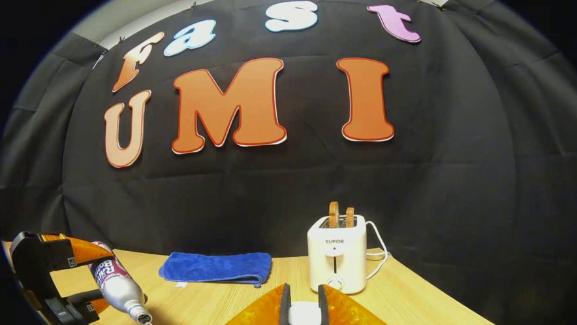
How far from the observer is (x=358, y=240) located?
341 millimetres

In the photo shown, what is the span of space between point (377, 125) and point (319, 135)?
0.556 ft

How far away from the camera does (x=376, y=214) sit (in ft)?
1.84

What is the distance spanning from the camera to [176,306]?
30.0 cm

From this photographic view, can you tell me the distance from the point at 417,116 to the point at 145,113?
887mm

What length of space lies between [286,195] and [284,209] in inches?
1.78

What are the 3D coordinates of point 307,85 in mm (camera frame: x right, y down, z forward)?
(50, -256, 569)

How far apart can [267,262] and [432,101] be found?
0.75 meters

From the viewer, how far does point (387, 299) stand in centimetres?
28.4

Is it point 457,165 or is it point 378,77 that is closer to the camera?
point 457,165

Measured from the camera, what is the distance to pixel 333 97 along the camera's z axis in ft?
1.85

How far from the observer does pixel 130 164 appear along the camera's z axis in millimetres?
591

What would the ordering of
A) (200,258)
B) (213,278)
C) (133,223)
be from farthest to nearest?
(133,223) → (200,258) → (213,278)

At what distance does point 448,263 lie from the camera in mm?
415

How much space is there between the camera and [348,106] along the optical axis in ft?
1.83

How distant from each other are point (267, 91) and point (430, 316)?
704mm

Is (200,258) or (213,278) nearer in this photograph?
(213,278)

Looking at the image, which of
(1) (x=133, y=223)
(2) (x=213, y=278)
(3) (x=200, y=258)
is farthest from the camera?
(1) (x=133, y=223)

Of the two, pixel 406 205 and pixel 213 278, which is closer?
pixel 213 278

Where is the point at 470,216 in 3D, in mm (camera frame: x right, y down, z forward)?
(497, 141, 388)

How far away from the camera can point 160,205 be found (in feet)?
1.94

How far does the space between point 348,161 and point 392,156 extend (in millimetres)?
134

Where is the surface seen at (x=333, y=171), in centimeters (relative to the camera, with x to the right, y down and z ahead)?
(12.3, 2.5, 56.6)
